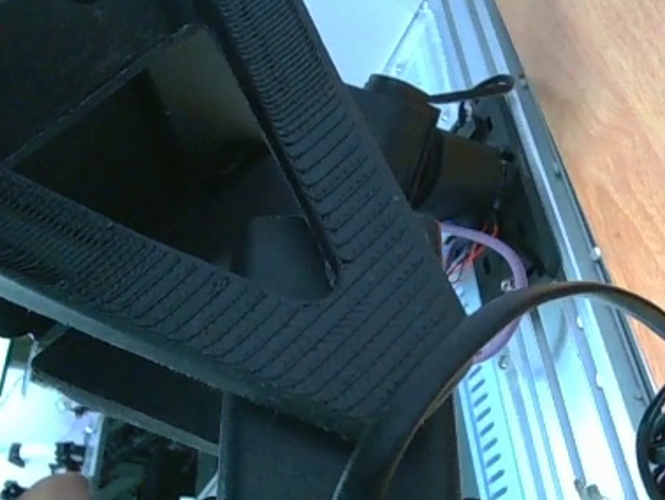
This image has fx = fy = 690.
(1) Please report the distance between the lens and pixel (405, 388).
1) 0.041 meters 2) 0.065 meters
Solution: 2)
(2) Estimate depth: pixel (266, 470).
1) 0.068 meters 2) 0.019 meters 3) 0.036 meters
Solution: 1)
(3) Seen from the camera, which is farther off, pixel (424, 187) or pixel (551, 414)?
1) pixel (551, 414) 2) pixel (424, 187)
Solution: 2)
